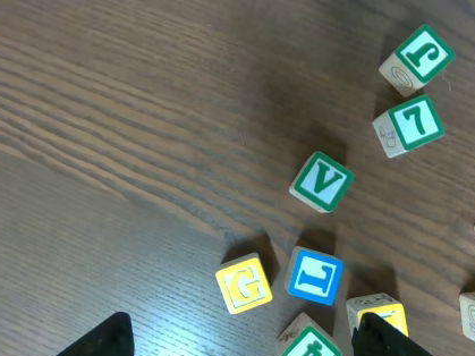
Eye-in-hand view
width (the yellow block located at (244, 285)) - 2.9 centimetres
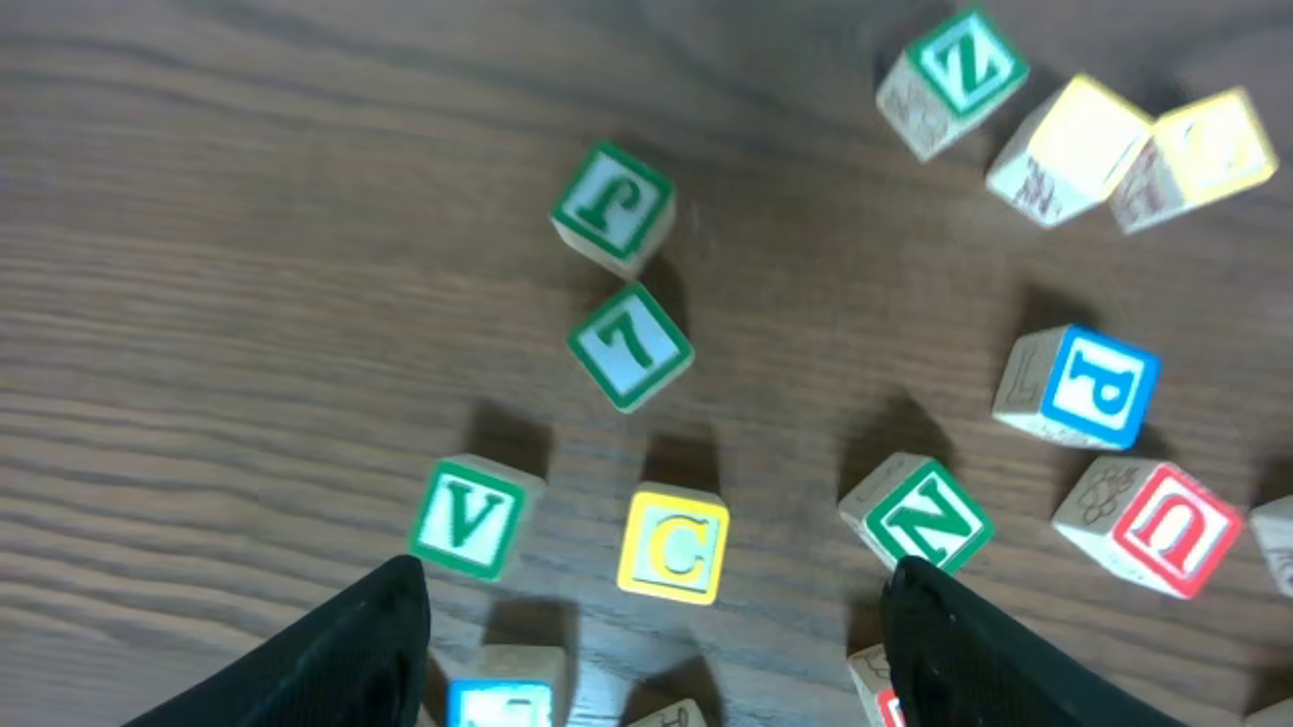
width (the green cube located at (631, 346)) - 2.8 centimetres
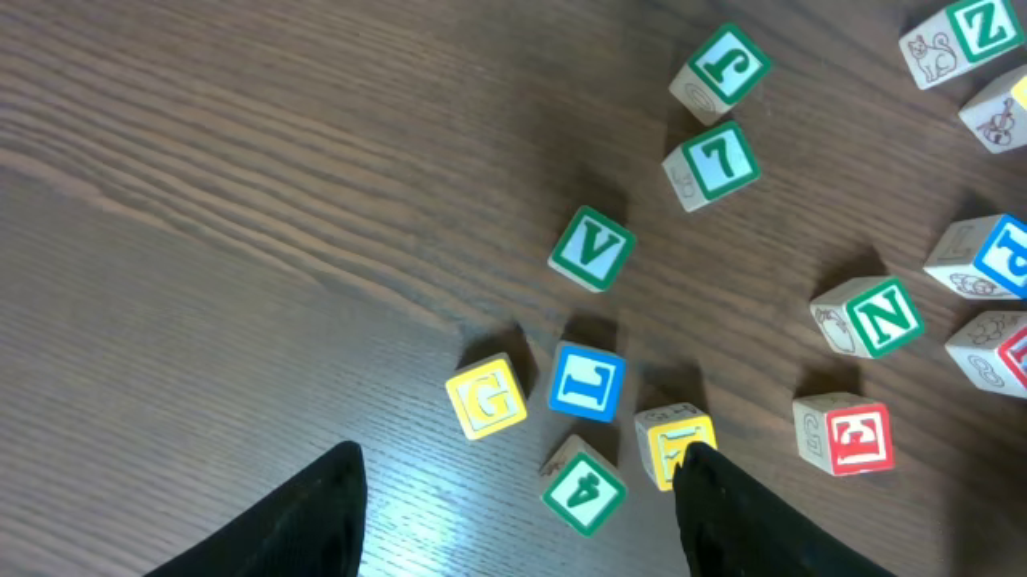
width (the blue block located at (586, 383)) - 3.2 centimetres
